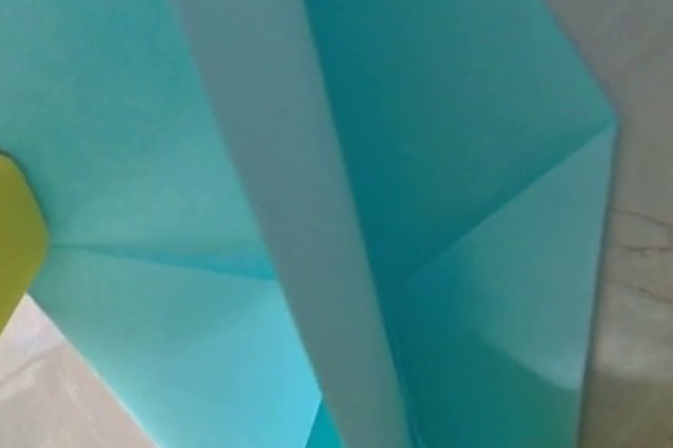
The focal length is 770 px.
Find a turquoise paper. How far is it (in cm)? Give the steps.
Pixel: (302, 122)
Edges: (39, 197), (604, 204)
Size in pixels = √((604 − 39)² + (204 − 197)²) = 565 px
Actual size ≈ 7.2 cm
Depth = focal length × actual size ÷ size in pixels = 770 × 7.2 ÷ 565 = 9.8 cm
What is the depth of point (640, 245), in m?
0.08
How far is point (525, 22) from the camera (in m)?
0.08
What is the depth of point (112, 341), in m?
0.11
